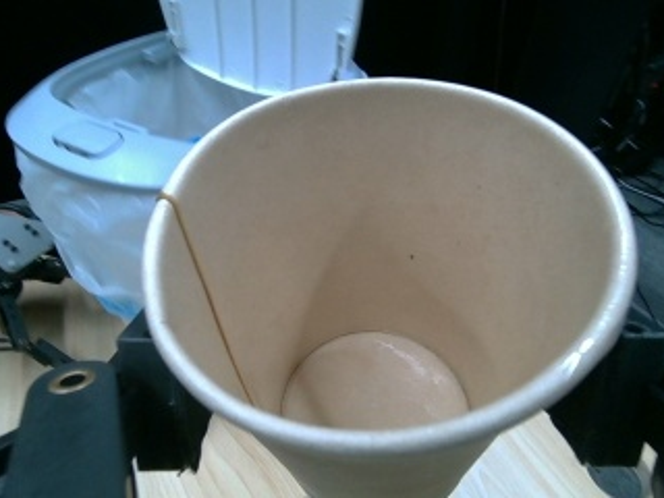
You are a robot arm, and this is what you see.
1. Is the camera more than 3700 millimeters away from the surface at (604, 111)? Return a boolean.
False
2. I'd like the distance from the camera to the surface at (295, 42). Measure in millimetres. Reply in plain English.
It's 308 millimeters away.
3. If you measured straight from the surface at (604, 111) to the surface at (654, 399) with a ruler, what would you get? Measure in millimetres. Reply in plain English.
Approximately 1872 millimeters.
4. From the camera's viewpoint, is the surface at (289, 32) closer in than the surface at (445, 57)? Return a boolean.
True
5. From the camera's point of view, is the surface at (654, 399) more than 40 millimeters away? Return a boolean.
True
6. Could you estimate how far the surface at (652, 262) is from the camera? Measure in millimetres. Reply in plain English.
1470 millimeters, roughly.
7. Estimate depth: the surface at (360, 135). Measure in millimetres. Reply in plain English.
100 millimeters or so.
